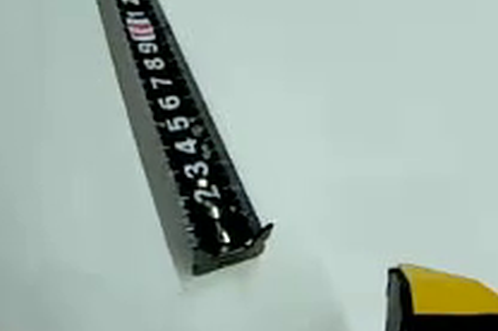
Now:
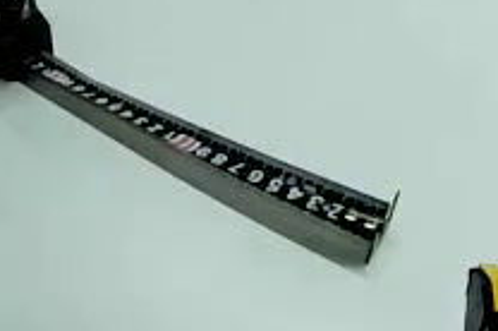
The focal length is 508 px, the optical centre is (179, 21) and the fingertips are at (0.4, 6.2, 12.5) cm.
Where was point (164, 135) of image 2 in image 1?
[130, 11]
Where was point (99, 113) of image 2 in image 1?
out of view
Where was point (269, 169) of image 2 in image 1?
[188, 103]
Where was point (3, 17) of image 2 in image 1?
out of view
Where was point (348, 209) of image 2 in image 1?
[219, 203]
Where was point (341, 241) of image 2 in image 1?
[182, 232]
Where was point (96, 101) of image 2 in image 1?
out of view
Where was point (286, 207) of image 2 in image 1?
[163, 156]
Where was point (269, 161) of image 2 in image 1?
[194, 96]
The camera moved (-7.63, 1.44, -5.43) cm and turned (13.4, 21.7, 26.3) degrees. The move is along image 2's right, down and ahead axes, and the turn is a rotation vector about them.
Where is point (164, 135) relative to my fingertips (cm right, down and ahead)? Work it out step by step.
Same point in image 1: (130, 11)
Lens distortion: small
With the camera's turn undone = (130, 11) rotated by (-13.4, -21.7, -26.3) degrees = (-50, 210)
Parallax in x = -50 - 164 = -214 px
Pixels from centre = -50 - 179 = -229 px
Depth = (focal length * move right - pixels from centre * move ahead) / parallax = (508 * (-7.63) - (-229) * (-5.43)) / (-214) = (-3876.04 - 1243.47) / (-214) = -5119.51 / (-214) = 23.9 cm
Right of the camera = (x - centre x) * depth / focal length = (164 - 179) * 23.9 / 508 = -0.7 cm
Down from the camera = (y - centre y) * depth / focal length = (135 - 21) * 23.9 / 508 = 5.4 cm
Offset = (right, down, depth) - fingertips = (-0.7, 5.4, 23.9) - (0.4, 6.2, 12.5) = (-1.1, -0.8, 11.4) cm
Between the fingers? no
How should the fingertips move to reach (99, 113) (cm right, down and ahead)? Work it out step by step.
Same point in image 1: out of view, so can't triangulate
Depth ~ 26.0 cm
Right of the camera = (x - centre x) * depth / focal length = (99 - 179) * 26.0 / 508 = -4.1 cm
Down from the camera = (y - centre y) * depth / focal length = (113 - 21) * 26.0 / 508 = 4.7 cm
Offset = (right, down, depth) - fingertips = (-4.1, 4.7, 26.0) - (0.4, 6.2, 12.5) = (-4.5, -1.5, 13.5) cm
Between the fingers? no
